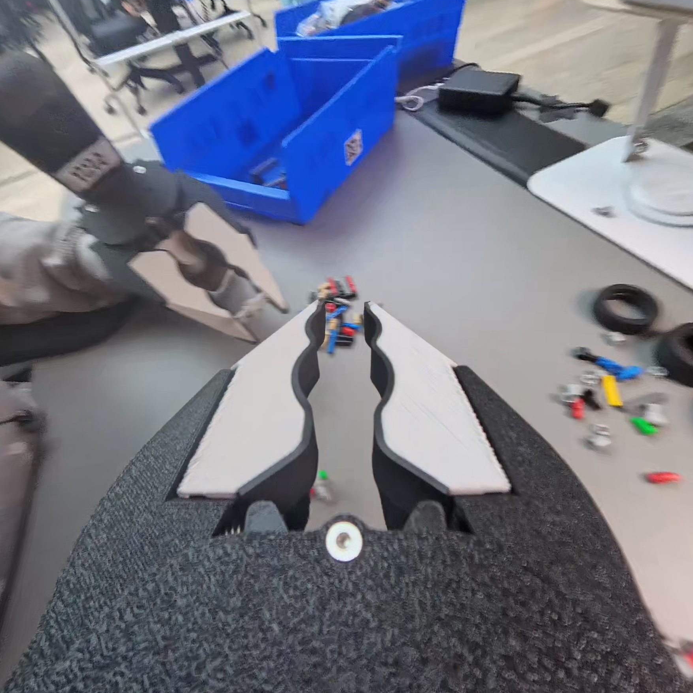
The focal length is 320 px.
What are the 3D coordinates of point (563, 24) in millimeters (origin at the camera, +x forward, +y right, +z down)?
(2245, 1597, -2374)

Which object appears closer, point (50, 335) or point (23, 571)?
point (23, 571)

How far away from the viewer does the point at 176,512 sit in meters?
0.06

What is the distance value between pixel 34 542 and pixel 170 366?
6.18 inches

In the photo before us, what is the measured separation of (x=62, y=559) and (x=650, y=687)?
1.081ft

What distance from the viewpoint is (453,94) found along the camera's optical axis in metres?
0.47

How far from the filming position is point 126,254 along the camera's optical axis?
0.735ft

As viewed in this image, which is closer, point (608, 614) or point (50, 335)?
point (608, 614)

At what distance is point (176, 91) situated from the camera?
268.6cm

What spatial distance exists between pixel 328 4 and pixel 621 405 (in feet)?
2.50

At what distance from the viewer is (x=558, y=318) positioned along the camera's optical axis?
0.27 metres

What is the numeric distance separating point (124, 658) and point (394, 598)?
0.116 feet

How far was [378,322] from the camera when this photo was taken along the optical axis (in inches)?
4.65

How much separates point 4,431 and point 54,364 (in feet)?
0.33

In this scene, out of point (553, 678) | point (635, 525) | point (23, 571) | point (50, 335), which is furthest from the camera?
point (50, 335)

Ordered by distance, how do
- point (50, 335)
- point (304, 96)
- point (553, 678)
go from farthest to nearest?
point (304, 96) → point (50, 335) → point (553, 678)

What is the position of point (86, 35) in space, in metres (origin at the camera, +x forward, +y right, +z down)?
(2.152, -1.807, -2.175)

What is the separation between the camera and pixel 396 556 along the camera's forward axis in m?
0.05

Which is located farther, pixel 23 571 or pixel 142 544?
pixel 23 571

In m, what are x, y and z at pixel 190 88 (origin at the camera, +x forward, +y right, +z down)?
(2.661, -1.333, -2.221)

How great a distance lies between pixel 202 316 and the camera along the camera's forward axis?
0.22 metres

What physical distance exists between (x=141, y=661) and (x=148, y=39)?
12.045 feet

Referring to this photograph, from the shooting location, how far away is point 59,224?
1.005ft
